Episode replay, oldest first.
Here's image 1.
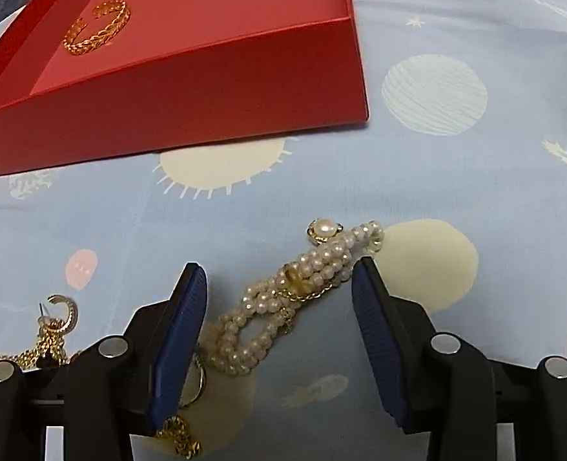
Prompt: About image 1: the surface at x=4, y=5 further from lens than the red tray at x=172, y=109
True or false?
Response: True.

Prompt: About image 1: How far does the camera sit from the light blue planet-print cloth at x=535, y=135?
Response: I'd estimate 13.2 cm.

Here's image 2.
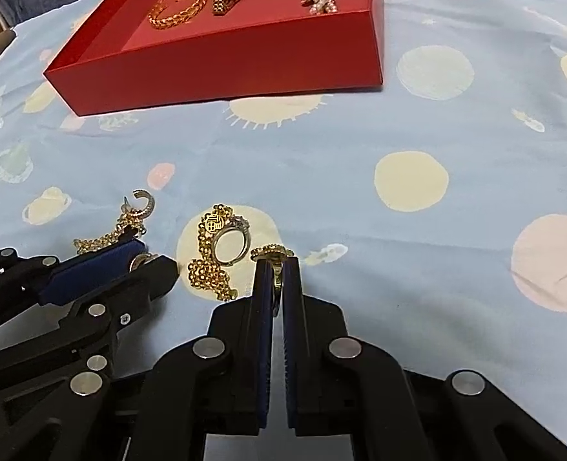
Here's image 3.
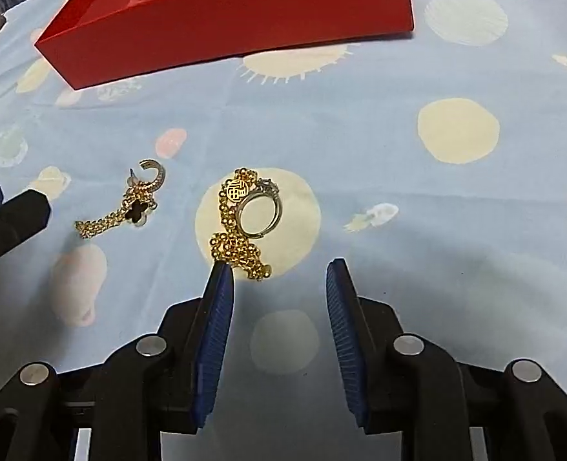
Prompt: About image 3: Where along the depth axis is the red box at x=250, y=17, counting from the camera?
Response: The red box at x=250, y=17 sits about 17.8 cm away.

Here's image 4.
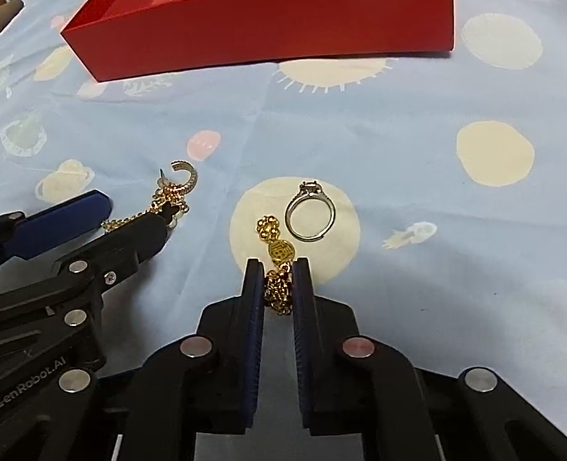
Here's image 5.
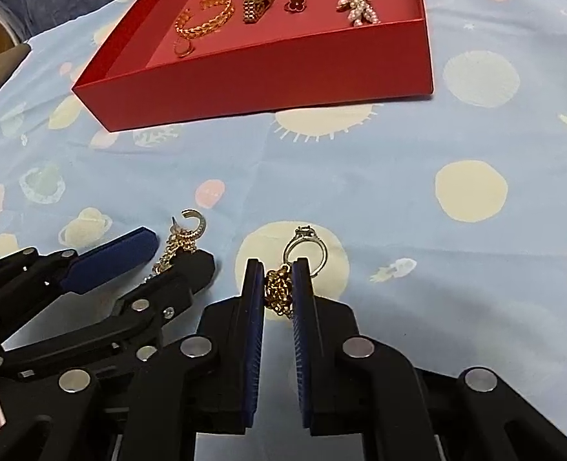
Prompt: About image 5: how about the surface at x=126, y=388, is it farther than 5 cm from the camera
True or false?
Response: True.

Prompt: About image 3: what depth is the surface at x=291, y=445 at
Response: Approximately 11.7 cm.

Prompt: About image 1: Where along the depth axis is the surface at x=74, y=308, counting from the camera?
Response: Roughly 14.8 cm.

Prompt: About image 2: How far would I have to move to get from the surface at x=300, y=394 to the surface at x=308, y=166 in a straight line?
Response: ~13.6 cm

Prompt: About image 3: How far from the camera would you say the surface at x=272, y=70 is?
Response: I'd estimate 19.2 cm.

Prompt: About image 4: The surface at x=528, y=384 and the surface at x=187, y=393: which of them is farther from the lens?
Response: The surface at x=528, y=384 is the more distant one.

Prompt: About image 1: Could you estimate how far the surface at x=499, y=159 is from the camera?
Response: Approximately 13.3 cm.

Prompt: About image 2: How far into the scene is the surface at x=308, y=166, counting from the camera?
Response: Approximately 19.5 cm.

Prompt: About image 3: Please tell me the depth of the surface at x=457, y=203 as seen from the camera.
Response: Approximately 13.5 cm.

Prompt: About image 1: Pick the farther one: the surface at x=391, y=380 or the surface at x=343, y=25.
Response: The more distant is the surface at x=343, y=25.

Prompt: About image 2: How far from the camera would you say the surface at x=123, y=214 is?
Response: I'd estimate 21.2 cm.

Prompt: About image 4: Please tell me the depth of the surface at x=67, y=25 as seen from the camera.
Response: Its depth is about 21.2 cm.

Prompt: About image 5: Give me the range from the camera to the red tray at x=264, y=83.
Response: 21.2 cm from the camera.

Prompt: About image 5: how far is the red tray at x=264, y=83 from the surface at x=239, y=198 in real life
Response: approx 6.6 cm

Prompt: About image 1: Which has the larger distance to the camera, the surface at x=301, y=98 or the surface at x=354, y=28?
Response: The surface at x=301, y=98.

